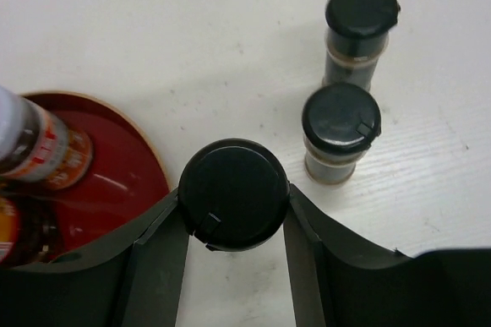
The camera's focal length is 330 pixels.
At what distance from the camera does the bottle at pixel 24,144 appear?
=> 0.234 meters
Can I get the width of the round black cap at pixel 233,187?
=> 0.041 meters
